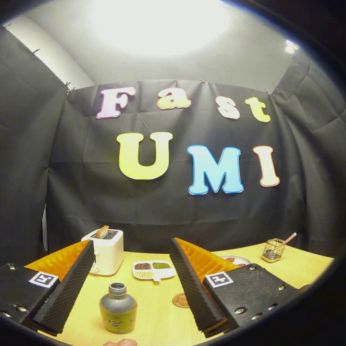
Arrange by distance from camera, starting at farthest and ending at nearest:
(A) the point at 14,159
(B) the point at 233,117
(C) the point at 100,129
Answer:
(B) the point at 233,117 > (C) the point at 100,129 > (A) the point at 14,159

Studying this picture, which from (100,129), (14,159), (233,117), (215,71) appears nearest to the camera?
(14,159)

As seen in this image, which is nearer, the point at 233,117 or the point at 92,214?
the point at 92,214

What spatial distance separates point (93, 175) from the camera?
2.477 feet

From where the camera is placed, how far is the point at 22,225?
0.474 metres

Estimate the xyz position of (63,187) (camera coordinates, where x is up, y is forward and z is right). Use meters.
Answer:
(-0.088, 0.718, -0.595)

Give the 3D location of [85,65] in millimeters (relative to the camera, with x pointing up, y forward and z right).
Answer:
(2001, 1641, -1199)

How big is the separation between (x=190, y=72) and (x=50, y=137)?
2.154m

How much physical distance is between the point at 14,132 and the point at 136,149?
710 millimetres

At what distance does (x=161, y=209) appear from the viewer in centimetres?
74.9

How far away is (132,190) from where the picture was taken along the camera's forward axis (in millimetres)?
759

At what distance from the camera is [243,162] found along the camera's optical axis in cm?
87.7

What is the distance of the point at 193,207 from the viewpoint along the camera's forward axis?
0.769 metres

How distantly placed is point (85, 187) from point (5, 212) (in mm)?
473

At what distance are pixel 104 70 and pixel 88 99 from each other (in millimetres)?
1552

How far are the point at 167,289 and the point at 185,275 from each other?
38.4cm

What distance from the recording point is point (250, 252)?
60.9 centimetres

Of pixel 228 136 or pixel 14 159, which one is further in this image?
pixel 228 136

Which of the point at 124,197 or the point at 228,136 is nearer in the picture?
the point at 124,197

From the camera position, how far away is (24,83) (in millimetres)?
480

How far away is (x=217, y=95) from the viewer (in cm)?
106.4

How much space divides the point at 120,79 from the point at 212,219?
2.569 meters

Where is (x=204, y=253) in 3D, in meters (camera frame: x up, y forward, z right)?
(-0.078, 0.118, 0.031)
